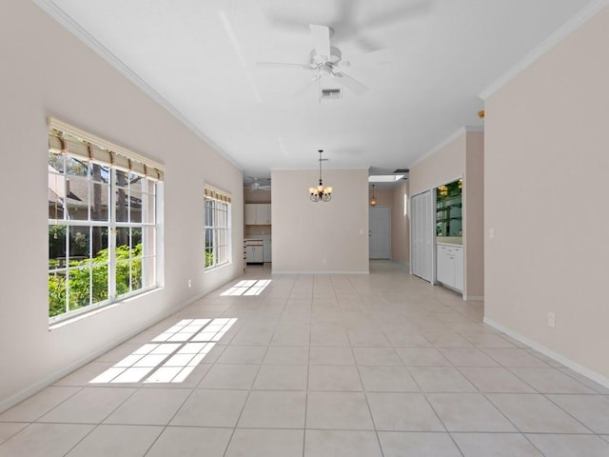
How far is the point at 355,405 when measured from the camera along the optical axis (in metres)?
2.21

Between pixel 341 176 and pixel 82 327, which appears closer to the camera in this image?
pixel 82 327

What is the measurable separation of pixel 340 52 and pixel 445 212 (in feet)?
14.5

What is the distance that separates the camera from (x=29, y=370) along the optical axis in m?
2.32

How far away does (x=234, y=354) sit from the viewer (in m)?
3.11

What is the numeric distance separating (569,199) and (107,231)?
4.21m

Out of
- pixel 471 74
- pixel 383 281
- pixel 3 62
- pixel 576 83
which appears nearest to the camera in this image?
pixel 3 62

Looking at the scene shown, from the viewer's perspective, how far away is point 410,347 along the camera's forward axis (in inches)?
129

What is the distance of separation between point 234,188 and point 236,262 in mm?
1816

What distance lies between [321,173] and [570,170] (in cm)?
642

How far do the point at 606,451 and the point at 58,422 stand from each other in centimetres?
306

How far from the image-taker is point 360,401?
2.26m

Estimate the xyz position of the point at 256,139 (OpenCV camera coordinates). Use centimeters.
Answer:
(-87, -162, 610)

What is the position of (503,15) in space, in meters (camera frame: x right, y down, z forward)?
(1.56, -1.66, 2.63)

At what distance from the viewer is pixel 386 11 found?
8.43 feet

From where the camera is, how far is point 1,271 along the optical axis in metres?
2.12

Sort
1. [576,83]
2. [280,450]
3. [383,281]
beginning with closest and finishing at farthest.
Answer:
1. [280,450]
2. [576,83]
3. [383,281]

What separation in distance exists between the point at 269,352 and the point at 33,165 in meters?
2.39

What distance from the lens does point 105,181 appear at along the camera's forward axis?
3.36m

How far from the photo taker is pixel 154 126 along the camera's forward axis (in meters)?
4.12

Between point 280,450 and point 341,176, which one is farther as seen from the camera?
point 341,176

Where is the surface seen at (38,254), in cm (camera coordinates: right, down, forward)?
(-190, 19, 240)

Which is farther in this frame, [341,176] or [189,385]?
[341,176]
